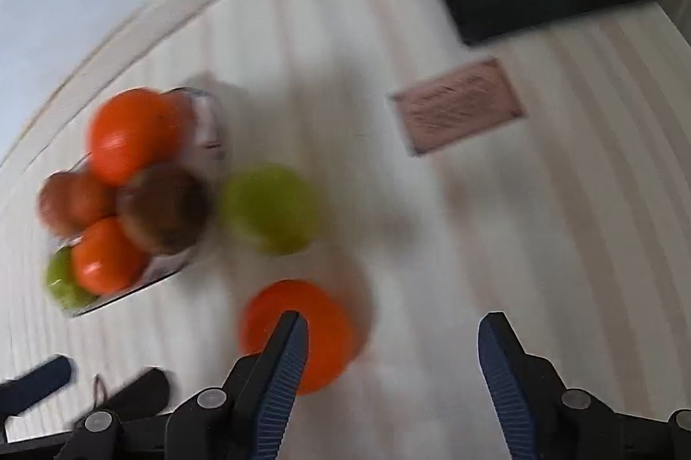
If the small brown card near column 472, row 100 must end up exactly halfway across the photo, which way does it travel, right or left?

Left.

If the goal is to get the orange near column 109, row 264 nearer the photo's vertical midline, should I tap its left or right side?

Left.

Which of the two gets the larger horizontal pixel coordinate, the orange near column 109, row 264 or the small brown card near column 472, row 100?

The small brown card.

